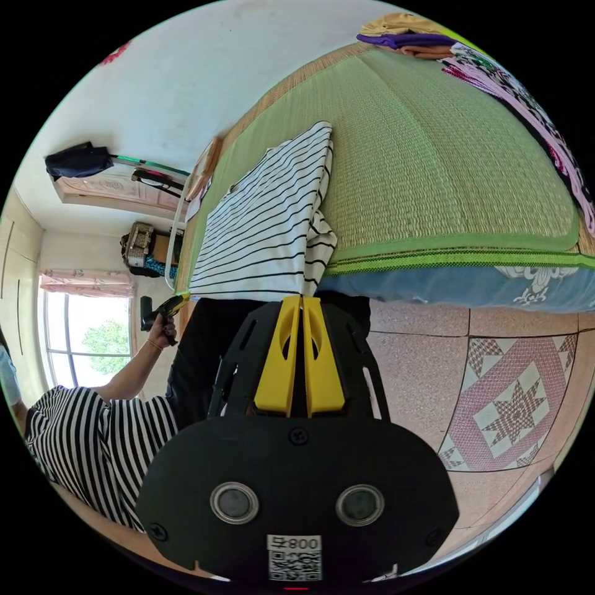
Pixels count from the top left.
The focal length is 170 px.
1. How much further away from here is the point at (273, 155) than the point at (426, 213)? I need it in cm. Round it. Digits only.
19
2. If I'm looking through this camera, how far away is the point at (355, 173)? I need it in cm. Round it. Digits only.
20
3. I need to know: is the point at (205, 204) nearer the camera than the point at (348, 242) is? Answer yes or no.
no
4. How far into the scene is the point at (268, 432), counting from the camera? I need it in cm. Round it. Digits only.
5
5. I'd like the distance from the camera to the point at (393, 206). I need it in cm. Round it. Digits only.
16
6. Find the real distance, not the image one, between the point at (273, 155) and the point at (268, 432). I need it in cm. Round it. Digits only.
49
